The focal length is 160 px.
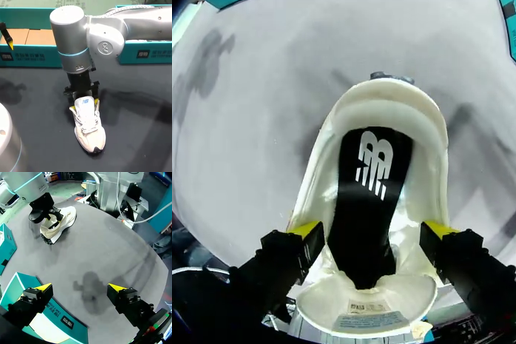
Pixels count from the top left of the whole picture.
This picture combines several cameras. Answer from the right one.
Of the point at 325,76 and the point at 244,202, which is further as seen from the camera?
the point at 244,202

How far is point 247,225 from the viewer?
0.221m

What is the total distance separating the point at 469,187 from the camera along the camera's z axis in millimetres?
165

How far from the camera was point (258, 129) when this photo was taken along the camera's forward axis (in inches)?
6.96

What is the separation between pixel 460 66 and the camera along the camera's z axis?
0.124 meters

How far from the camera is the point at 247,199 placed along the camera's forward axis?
207 mm

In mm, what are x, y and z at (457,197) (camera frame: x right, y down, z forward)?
(152, 38, 171)

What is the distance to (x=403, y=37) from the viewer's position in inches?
4.98

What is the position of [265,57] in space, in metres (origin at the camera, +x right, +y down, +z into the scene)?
(-0.116, -0.149, 0.151)

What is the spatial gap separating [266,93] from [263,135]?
5.3 cm

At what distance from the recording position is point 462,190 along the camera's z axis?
16.8 centimetres

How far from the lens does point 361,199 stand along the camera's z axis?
0.136 m

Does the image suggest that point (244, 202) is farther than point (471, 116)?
Yes

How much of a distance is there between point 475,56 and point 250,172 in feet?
1.176

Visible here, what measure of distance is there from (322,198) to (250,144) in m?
0.143

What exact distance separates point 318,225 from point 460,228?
219mm
